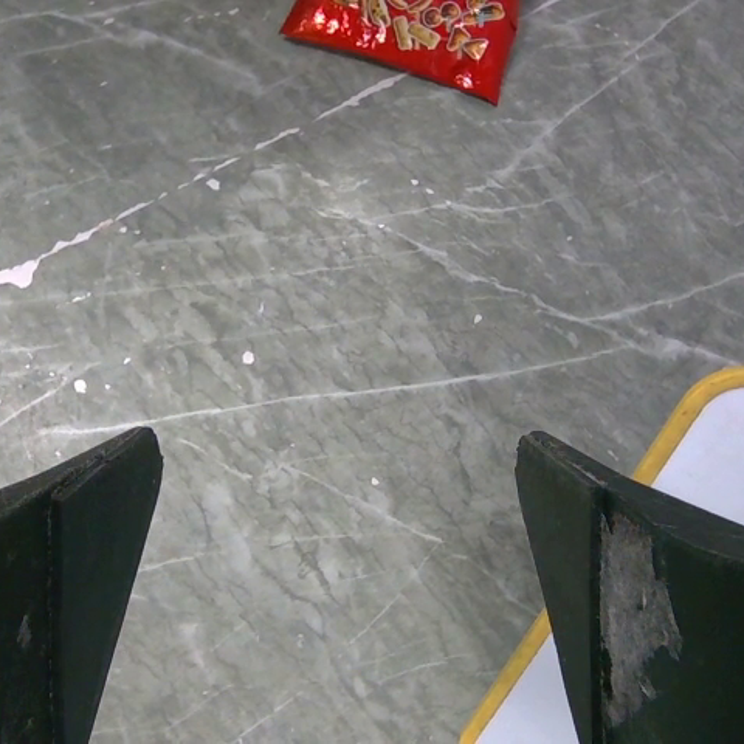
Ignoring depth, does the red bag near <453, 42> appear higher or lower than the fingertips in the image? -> In the image, the red bag near <453, 42> appears higher than the fingertips.
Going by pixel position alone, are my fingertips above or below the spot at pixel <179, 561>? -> In the photo, the fingertips are above the spot at pixel <179, 561>.
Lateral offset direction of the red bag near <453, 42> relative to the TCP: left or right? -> Right, judging by the image.
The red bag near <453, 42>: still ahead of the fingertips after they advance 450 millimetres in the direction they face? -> No.
